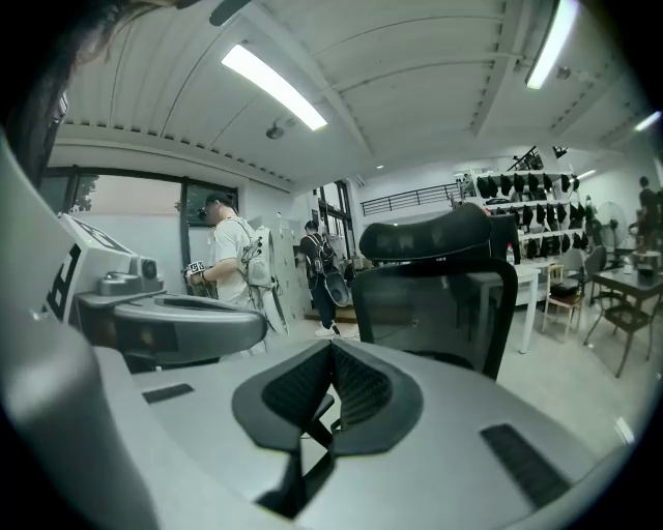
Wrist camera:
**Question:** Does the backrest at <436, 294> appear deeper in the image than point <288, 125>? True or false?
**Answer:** false

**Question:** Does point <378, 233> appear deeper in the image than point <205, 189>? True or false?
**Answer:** false

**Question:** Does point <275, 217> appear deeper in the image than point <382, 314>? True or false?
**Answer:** true

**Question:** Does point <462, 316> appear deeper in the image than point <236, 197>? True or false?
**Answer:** false

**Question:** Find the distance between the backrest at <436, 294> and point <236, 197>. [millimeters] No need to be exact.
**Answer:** 3119

